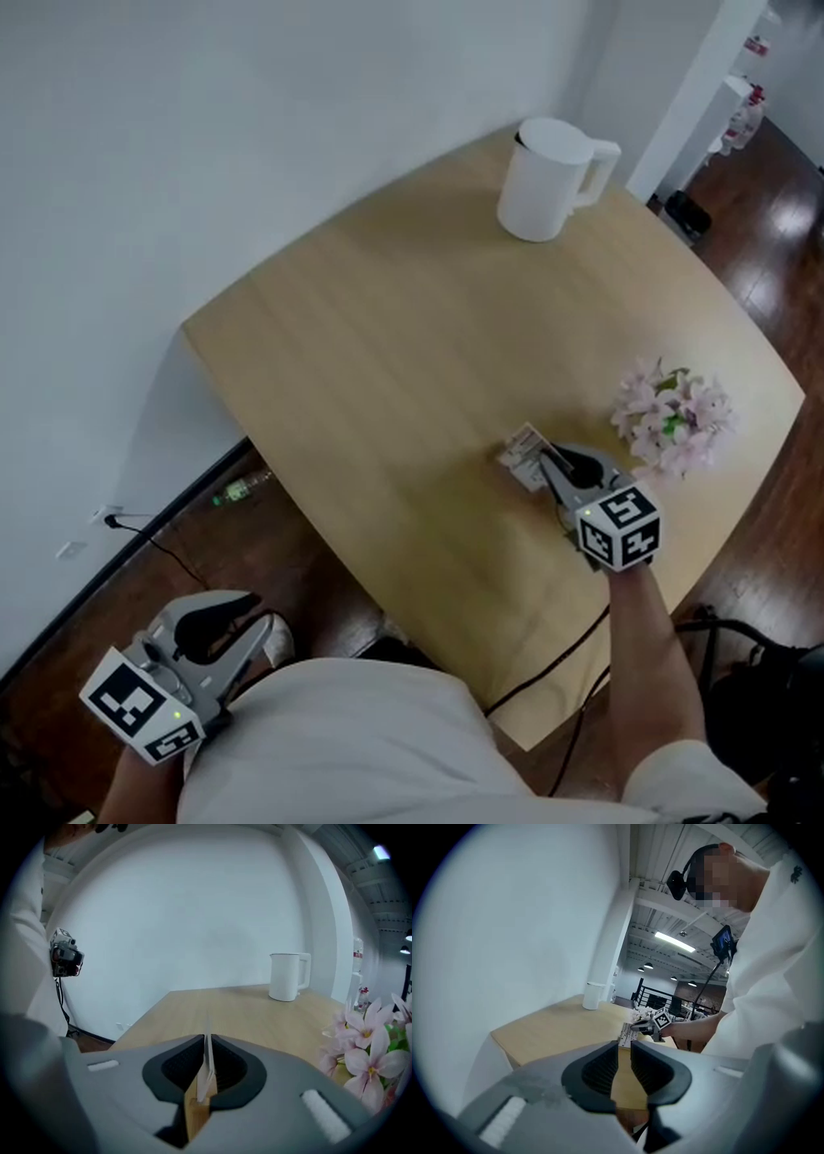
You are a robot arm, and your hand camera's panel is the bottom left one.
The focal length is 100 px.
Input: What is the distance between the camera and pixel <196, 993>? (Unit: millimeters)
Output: Around 609 millimeters.
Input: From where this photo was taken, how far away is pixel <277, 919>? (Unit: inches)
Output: Depth: 21.4 inches.
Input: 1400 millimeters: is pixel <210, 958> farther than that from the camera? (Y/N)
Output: N
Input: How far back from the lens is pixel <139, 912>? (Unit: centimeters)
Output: Around 54.8 centimeters.
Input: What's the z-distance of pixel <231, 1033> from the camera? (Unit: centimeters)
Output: Around 25.8 centimeters.
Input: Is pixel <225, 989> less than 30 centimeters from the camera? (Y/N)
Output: N
